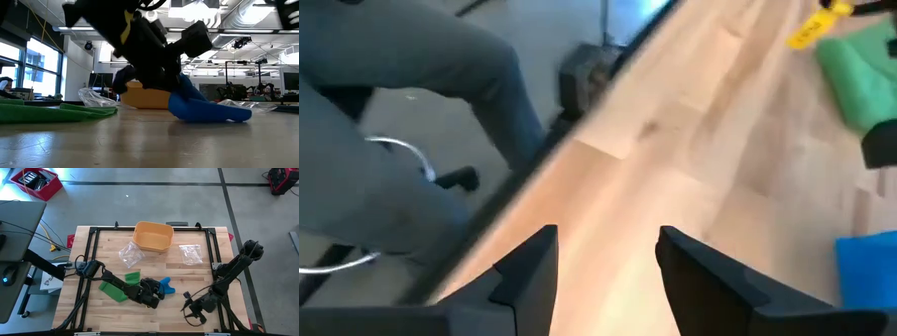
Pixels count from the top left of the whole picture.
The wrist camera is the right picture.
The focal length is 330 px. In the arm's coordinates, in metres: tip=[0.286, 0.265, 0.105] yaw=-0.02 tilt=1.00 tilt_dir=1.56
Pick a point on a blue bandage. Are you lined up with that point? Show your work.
Blue bandage: pixel (868, 272)
Spot straight below the gripper: (599, 324)
Offset right in the image: about 0.174 m
Offset up in the image: about 0.030 m
Image right, in the arm's axes = (cos(yaw), sin(yaw)) = (cos(-0.02), sin(-0.02)) = (1.000, -0.020)
Image up, in the arm's axes = (-sin(yaw), cos(yaw)) = (0.020, 1.000)
Move = offset right * image right + offset up * image up = 0.174 * (1.000, -0.020) + 0.030 * (0.020, 1.000) = (0.175, 0.027) m
Goal = tip + move = (0.286, 0.265) + (0.175, 0.027) = (0.461, 0.292) m
Length of the move = sqrt(0.175^2 + 0.027^2) = 0.177 m
Lined up (within 0.02 m)? 0.177 >= 0.02, so no
